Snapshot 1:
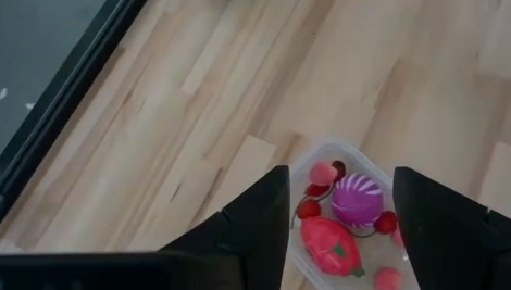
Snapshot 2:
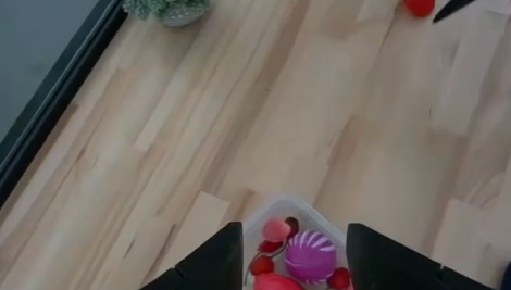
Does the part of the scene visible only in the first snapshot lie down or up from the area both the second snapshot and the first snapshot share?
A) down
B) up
A

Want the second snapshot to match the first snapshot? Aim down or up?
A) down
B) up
A

